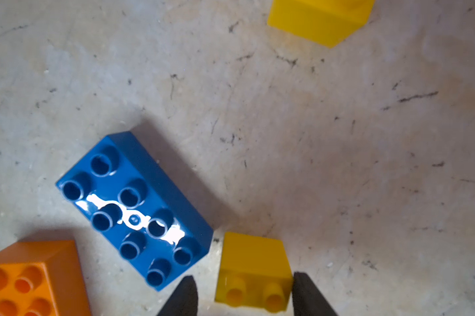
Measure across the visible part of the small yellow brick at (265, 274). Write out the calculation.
True span ≈ 2.9 cm
Opposite edges: (219, 267), (292, 278)
Apparent span = sqrt((292 - 219)^2 + (278 - 267)^2) = 74 px
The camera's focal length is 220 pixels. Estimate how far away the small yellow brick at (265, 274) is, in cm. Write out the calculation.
Depth = focal length * true span / apparent span = 220 * 2.9 / 74 = 8.6 cm
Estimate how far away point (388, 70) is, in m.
0.10
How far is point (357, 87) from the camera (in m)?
0.11
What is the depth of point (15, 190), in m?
0.11
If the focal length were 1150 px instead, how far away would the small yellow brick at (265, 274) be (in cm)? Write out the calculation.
Depth = focal length * true span / apparent span = 1150 * 2.9 / 74 = 45.1 cm
